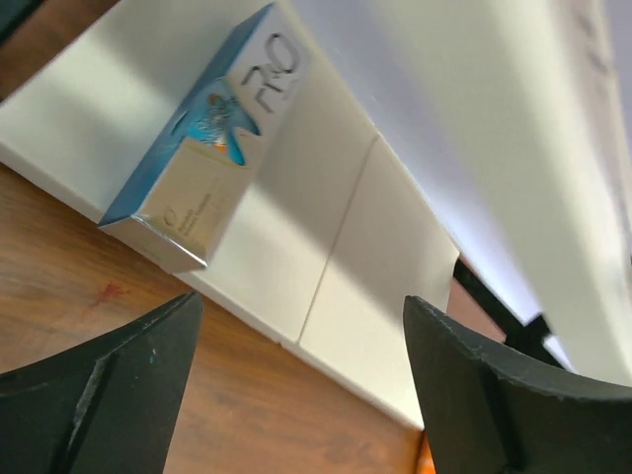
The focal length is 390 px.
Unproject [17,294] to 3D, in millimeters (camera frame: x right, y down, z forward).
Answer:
(-155, 28, 194)

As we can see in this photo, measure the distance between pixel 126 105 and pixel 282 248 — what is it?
0.464 feet

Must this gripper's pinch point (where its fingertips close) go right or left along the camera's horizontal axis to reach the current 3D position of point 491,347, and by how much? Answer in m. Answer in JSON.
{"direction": "right", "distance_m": 0.049}

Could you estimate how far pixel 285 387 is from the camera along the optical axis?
32.0 cm

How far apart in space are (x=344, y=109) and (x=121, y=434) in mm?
339

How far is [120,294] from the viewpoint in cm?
23.1

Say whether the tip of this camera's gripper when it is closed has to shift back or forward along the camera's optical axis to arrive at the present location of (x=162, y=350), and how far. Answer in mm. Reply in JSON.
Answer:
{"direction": "back", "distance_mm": 37}

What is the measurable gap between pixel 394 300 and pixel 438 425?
0.31 meters

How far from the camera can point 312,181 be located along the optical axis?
330 mm

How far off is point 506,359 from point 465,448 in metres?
0.02

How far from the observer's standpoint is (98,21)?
0.688 ft

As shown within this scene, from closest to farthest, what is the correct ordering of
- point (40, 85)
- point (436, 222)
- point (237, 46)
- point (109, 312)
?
point (40, 85), point (109, 312), point (237, 46), point (436, 222)

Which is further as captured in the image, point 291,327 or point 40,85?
point 291,327

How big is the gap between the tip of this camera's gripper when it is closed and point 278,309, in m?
0.14

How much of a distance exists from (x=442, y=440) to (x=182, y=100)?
23.6 centimetres

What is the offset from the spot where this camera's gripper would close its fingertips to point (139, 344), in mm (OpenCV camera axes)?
(-38, 2, -51)

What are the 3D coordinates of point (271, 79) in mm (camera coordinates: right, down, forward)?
(-34, -105, 252)

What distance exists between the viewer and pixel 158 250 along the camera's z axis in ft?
0.65

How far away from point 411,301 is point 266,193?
0.18 m

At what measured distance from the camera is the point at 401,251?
0.43 m

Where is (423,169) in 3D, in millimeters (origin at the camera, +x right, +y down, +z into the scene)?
(124, -87, 473)

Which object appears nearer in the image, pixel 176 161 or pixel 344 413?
pixel 176 161

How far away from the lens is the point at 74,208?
0.20m

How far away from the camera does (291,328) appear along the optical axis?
0.971 feet

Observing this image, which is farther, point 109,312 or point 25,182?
point 109,312

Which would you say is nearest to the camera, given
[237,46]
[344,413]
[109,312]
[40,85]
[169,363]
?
[169,363]

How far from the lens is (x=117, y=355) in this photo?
87mm
